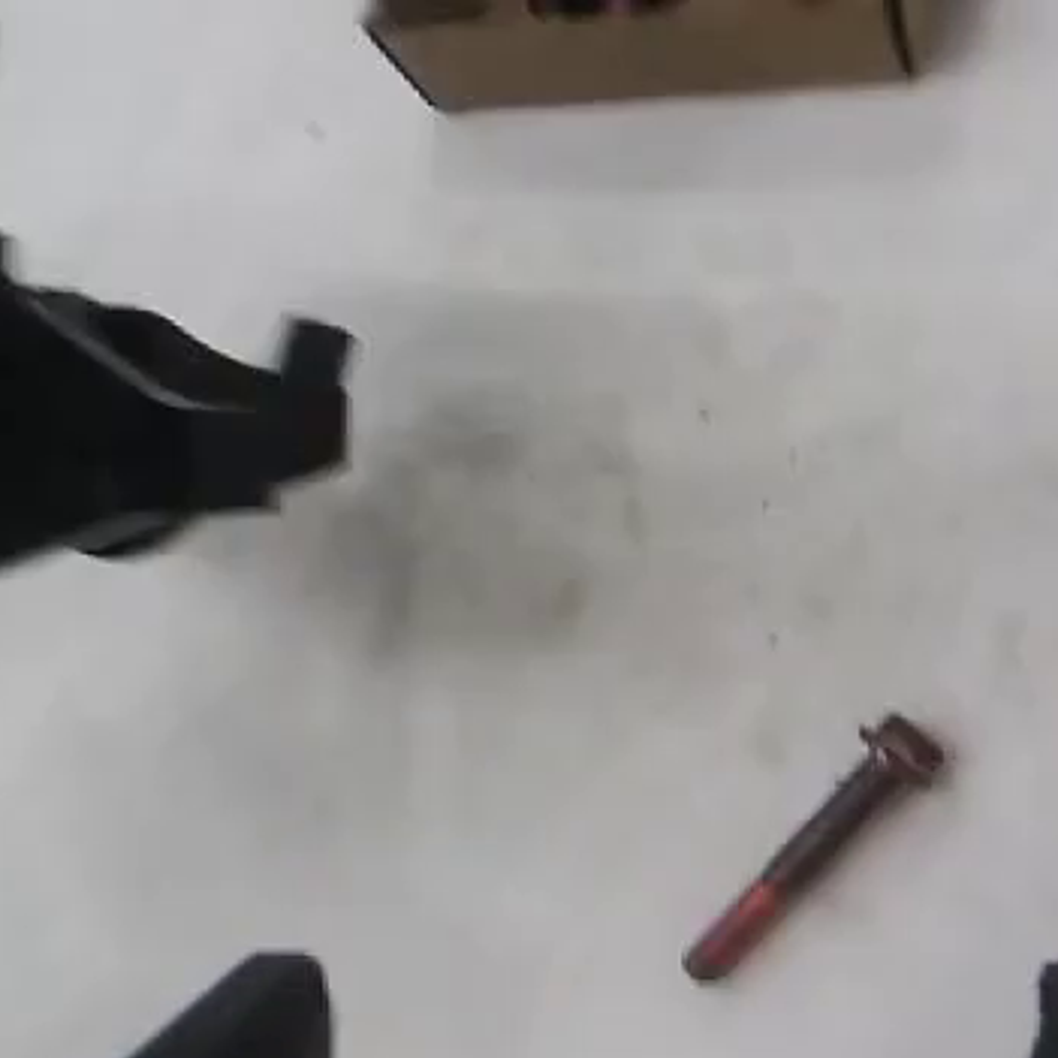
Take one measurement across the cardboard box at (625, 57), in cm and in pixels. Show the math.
True span ~ 15.9 cm
Opposite edges: (384, 57), (941, 57)
Span in the image = 941 - 384 = 557 px
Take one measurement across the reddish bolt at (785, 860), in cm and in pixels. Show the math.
True span ~ 7.4 cm
Opposite edges: (683, 956), (926, 730)
Span in the image = sqrt((926 - 683)**2 + (956 - 730)**2) = 332 px
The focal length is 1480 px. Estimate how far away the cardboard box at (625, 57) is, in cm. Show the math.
Distance from the camera = focal length * true span / span in the image = 1480 * 15.9 / 557 = 42.2 cm
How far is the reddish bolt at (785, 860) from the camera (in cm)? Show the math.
Distance from the camera = focal length * true span / span in the image = 1480 * 7.4 / 332 = 33.0 cm
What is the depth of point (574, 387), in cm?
40.2
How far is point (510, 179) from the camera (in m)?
0.44
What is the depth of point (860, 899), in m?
0.33
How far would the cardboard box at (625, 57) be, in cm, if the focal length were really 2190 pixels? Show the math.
Distance from the camera = focal length * true span / span in the image = 2190 * 15.9 / 557 = 62.5 cm
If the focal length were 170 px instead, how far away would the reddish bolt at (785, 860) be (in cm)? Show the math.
Distance from the camera = focal length * true span / span in the image = 170 * 7.4 / 332 = 3.8 cm
